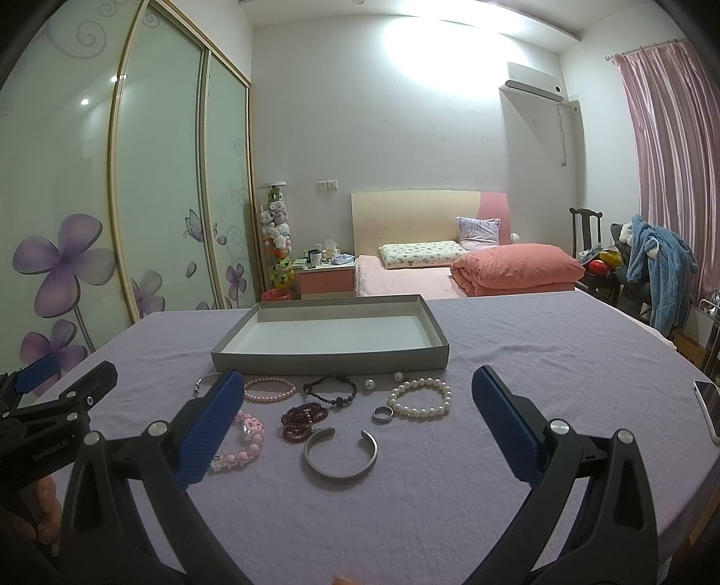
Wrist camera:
**Tell me which of point <163, 445> and point <176, 386> is more distant from the lens.
A. point <163, 445>
B. point <176, 386>**
B

**Find the distance between point <247, 152> and the camera.
A. 23 in
B. 156 in
C. 83 in
D. 44 in**
C

**Let me know the depth of point <566, 414>.
A. 9 in
B. 4 in**
A

**Is the distance from the camera to point <525, 384> smaller than the distance from the camera to point <344, 81>?
A. Yes
B. No**
A

